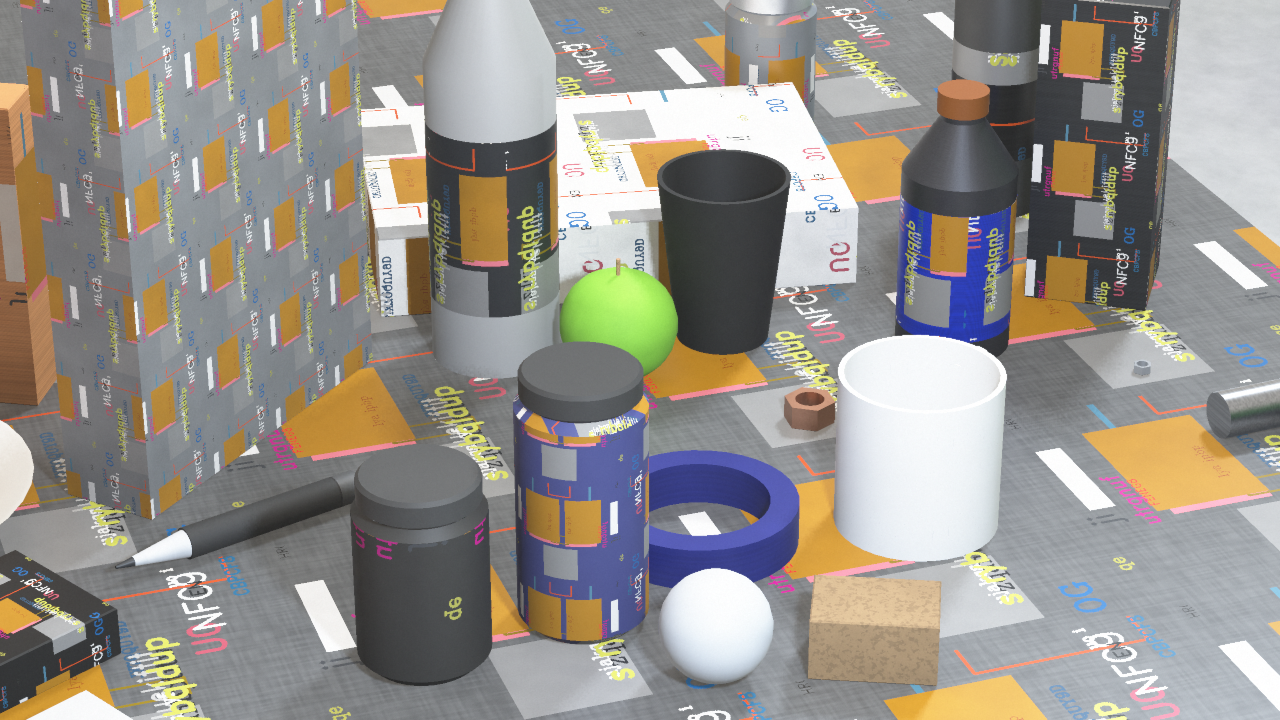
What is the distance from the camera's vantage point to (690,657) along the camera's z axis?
60.87 inches

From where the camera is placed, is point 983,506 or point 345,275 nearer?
point 983,506

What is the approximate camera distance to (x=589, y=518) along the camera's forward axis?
5.135 feet

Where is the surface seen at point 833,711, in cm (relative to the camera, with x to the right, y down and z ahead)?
(9.4, 17.2, 155.2)

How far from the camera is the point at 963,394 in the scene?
1.72 meters

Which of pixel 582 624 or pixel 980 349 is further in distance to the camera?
pixel 980 349

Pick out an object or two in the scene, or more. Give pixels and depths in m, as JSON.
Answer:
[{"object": "mug", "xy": [919, 456], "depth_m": 1.648}, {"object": "marker", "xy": [250, 521], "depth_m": 1.689}]

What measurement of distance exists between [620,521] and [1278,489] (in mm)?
399

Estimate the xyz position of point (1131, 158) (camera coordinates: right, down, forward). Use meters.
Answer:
(0.293, -0.120, 1.896)

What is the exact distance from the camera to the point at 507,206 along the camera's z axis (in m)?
1.81

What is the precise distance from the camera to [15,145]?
1.76 meters

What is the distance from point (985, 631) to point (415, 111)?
2.104 feet

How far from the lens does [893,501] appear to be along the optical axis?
166.4cm

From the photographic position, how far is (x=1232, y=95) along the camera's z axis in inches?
168.17

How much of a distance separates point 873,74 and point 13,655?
3.065ft

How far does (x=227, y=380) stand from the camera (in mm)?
1750

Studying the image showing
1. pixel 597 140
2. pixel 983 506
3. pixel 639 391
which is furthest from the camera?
pixel 597 140

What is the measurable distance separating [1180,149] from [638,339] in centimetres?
240.8
